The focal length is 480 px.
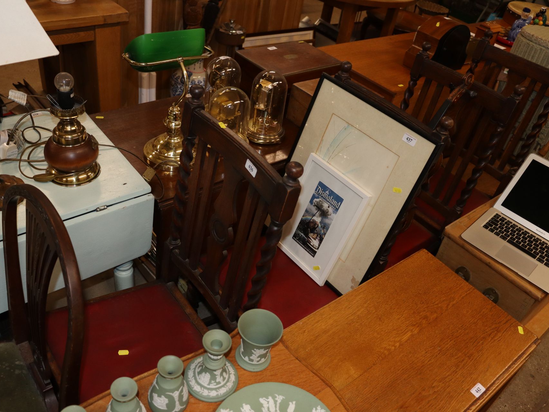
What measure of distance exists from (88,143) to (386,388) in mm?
1016

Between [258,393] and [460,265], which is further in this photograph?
[460,265]

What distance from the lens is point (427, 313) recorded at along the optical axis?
1237 millimetres

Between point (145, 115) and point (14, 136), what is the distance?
0.51 m

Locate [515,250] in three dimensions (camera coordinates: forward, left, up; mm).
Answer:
(1649, -819, -150)

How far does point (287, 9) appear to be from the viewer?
3.47m

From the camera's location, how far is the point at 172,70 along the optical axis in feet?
9.60

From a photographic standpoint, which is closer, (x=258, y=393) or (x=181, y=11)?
(x=258, y=393)

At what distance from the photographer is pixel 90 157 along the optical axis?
53.8 inches

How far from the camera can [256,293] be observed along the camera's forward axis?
3.96ft

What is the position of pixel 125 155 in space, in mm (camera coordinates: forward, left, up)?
(1616, 506, 170)

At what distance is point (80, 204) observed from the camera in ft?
4.39

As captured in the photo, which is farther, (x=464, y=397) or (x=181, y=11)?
(x=181, y=11)

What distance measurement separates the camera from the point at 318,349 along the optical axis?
1098mm

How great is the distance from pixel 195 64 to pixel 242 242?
1.60 m

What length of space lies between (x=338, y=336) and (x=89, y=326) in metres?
0.66

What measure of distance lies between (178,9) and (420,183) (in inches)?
81.4

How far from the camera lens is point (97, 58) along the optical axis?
2.34 m

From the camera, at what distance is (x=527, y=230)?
1724 millimetres

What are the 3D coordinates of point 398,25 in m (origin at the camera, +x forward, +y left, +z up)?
(4.04, -1.04, 1.51)

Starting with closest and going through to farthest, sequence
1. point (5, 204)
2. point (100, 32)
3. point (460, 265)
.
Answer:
point (5, 204), point (460, 265), point (100, 32)

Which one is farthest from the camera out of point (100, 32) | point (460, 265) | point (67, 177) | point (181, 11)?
point (181, 11)

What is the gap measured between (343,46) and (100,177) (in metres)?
1.65
